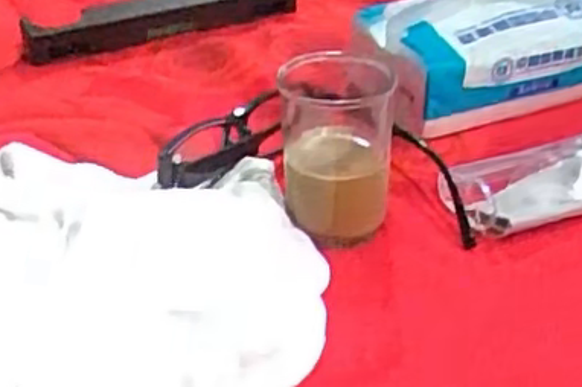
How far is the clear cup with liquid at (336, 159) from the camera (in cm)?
42.1
